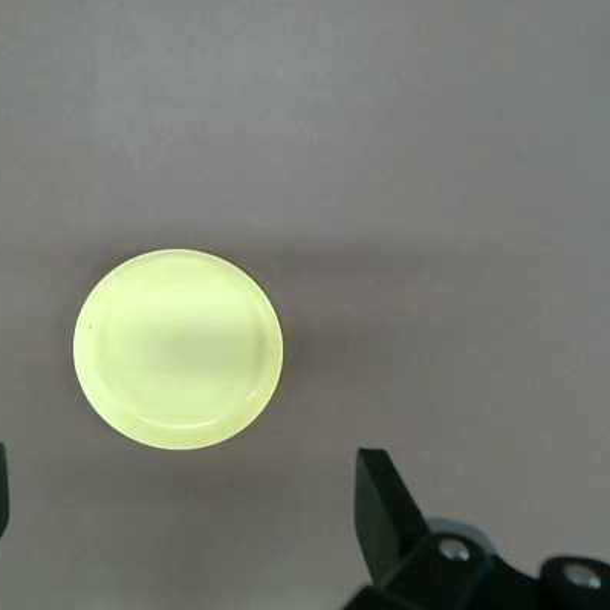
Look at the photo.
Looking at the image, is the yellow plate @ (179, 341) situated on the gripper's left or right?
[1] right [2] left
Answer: [2]
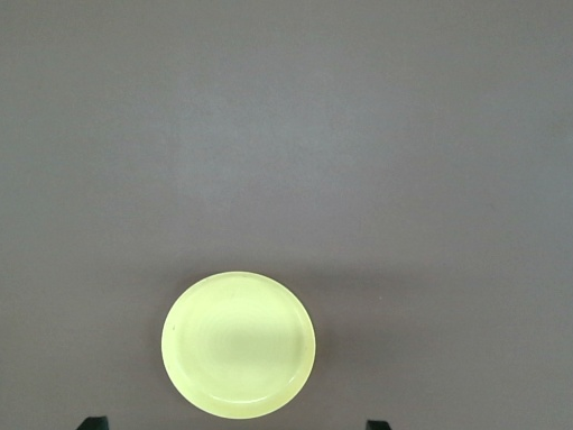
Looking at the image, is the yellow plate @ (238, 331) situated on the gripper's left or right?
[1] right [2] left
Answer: [2]
